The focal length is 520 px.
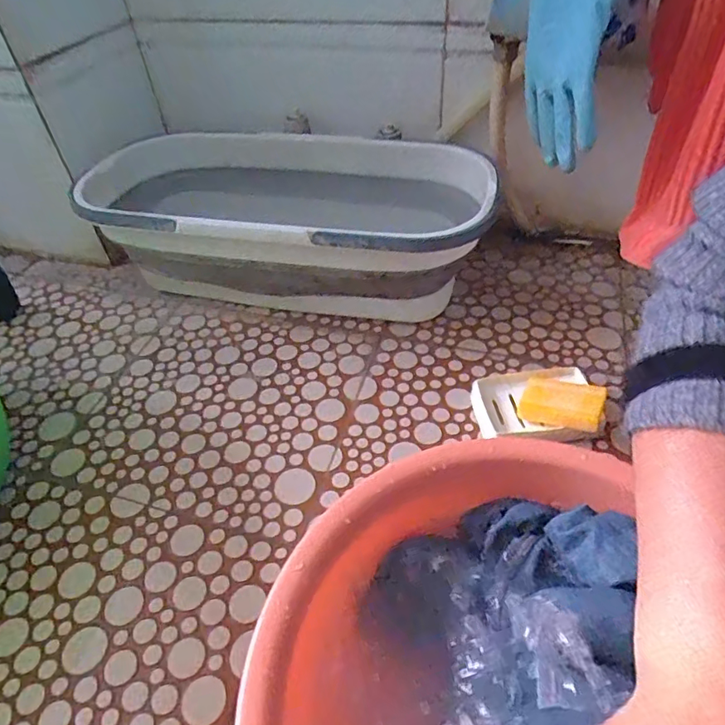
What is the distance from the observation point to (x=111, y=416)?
0.610 metres

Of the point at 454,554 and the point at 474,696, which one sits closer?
the point at 474,696

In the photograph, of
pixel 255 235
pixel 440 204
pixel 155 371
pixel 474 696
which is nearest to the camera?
pixel 474 696

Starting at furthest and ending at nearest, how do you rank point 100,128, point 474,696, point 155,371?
1. point 100,128
2. point 155,371
3. point 474,696

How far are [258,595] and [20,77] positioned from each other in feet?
2.088

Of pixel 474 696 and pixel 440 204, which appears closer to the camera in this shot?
pixel 474 696

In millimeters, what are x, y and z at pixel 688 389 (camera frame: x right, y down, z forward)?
(165, 14, 264)

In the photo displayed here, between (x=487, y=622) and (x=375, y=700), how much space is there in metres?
0.094

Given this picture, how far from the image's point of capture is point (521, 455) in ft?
1.333

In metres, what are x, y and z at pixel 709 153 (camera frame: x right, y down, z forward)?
(0.323, -0.195, 0.484)

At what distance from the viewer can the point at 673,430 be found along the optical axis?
26.0 centimetres

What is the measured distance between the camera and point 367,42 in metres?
0.704

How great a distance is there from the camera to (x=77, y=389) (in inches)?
25.39

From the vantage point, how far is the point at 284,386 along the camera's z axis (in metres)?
0.633

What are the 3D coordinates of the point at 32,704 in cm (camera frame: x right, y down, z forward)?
(-25.9, 26.9, 40.8)

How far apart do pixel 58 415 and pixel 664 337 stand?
24.69 inches

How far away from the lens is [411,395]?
2.000 feet

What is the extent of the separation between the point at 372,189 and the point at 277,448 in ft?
1.294

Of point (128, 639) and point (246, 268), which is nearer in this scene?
point (128, 639)

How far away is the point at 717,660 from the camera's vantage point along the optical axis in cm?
20.5

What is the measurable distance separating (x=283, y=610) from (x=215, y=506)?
0.217 m

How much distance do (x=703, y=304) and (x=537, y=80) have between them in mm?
334

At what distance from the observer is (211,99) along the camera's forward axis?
37.29 inches
